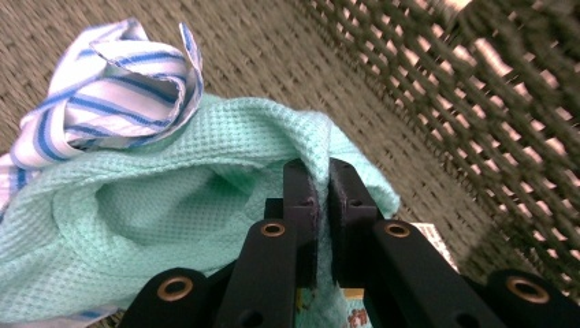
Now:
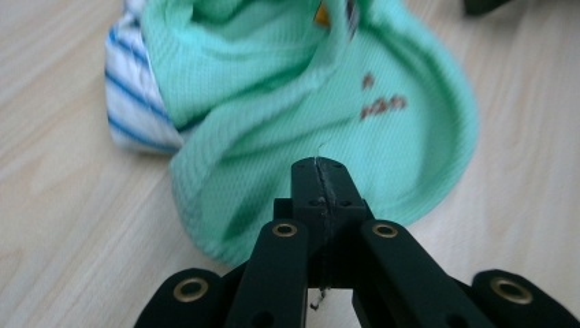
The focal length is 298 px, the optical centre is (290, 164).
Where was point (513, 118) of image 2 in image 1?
out of view
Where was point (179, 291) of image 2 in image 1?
on the gripper
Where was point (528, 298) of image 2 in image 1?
on the gripper
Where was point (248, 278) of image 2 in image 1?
on the gripper
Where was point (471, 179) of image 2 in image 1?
out of view
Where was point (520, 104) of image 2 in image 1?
out of view
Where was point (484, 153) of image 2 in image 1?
out of view
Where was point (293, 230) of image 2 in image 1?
on the gripper
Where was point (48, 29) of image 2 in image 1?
out of view
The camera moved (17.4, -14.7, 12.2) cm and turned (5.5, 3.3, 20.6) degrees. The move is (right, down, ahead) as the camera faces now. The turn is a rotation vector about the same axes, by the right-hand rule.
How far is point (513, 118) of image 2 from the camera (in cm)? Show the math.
In image 1: out of view, so can't triangulate
Estimated depth ≈ 16.2 cm
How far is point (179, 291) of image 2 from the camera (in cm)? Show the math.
In image 1: it moves with the camera, so can't triangulate
Estimated depth ≈ 5.4 cm
